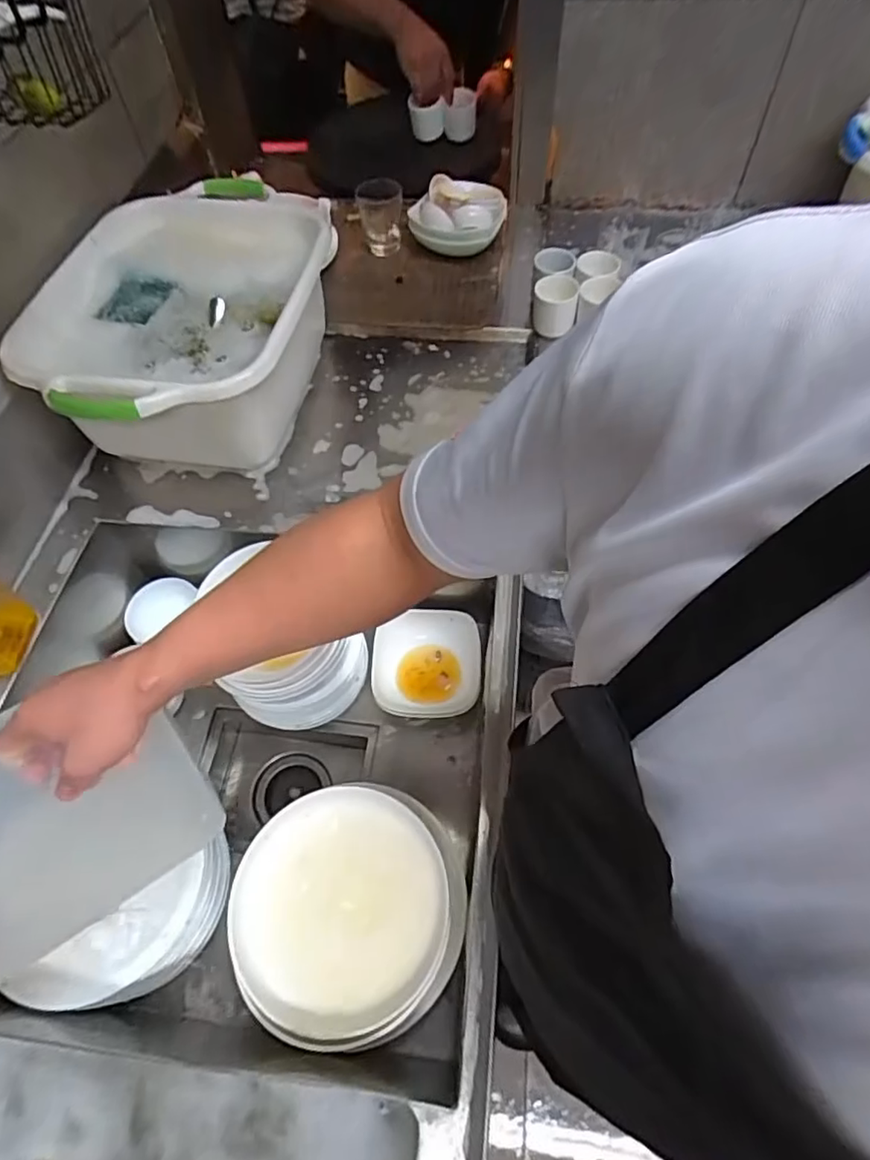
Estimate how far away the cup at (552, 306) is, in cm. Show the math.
Edge pixels: (555, 273), (555, 339)
Real size ≈ 10.3 cm
Size in the image = 339 − 273 = 66 px
Focal length ≈ 600 px
Depth = focal length × real size ÷ size in the image = 600 × 10.3 ÷ 66 = 93.6 cm
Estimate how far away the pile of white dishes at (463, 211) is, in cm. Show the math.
Edge pixels: (407, 216), (507, 216)
Real size ≈ 17.6 cm
Size in the image = 507 − 407 = 100 px
Depth = focal length × real size ÷ size in the image = 600 × 17.6 ÷ 100 = 105.6 cm
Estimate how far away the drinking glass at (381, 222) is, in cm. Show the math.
Edge pixels: (379, 178), (379, 257)
Real size ≈ 14.3 cm
Size in the image = 257 − 178 = 79 px
Depth = focal length × real size ÷ size in the image = 600 × 14.3 ÷ 79 = 108.6 cm
